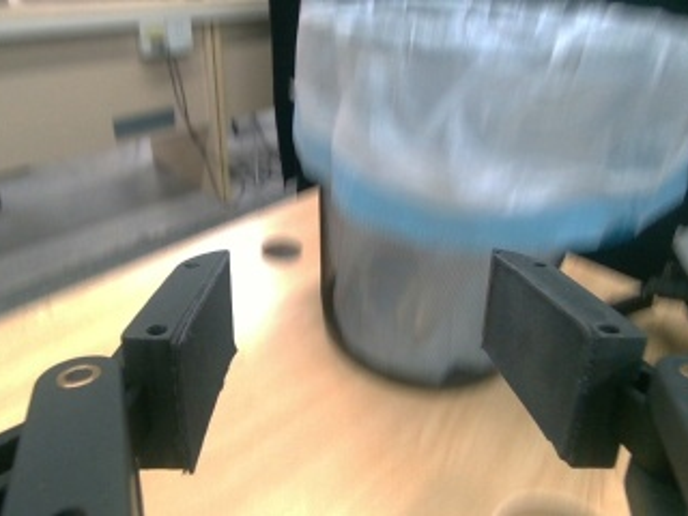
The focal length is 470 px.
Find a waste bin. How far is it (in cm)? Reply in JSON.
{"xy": [459, 216], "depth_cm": 23.9}
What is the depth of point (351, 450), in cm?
34.2
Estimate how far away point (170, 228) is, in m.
1.71
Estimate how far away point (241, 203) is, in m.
1.89
